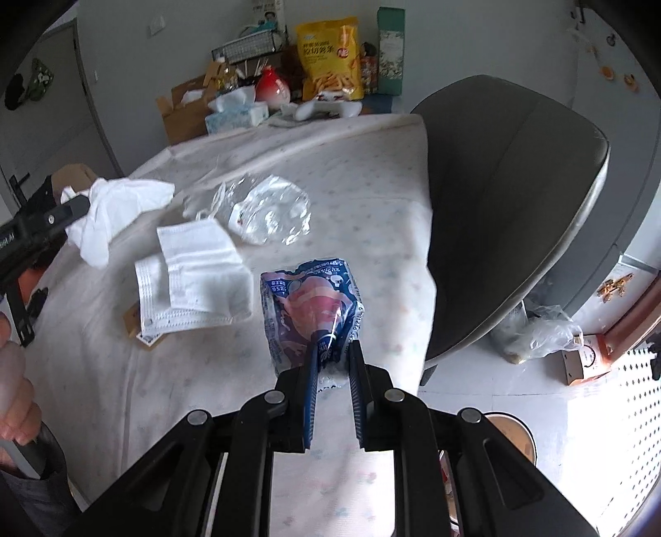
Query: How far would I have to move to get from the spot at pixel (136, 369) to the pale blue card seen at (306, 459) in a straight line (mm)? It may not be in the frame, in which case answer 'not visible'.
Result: not visible
Query: Find a small brown card. Give the pixel, then the depth in mm. It may not be in the frame, in which case answer 'not visible'.
Result: (136, 326), 151 millimeters
Query: how far away is the spot at pixel (522, 234) from the camera in this shot
Give it in mm.
Result: Along the camera's viewing axis, the spot at pixel (522, 234) is 259 millimeters out.
Query: How far from the camera would you say the spot at pixel (358, 449) is (mm)?
Result: In this image, the depth of the spot at pixel (358, 449) is roughly 124 millimeters.
Query: Locate the grey chair and estimate the distance from the camera (mm). It may not be in the frame, in which case answer 'not visible'.
Result: (517, 207), 287 millimeters
